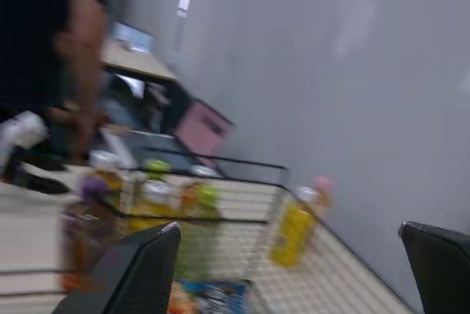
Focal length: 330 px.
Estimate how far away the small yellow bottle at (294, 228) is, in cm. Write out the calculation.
Physical size ~ 15.4 cm
Opposite edges: (281, 264), (310, 189)
Apparent size = sqrt((310 - 281)**2 + (264 - 189)**2) = 80 px
Distance from the camera = focal length * physical size / apparent size = 330 * 15.4 / 80 = 63.5 cm
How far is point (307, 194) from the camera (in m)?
0.622
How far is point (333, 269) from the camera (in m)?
0.651
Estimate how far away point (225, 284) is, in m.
0.417
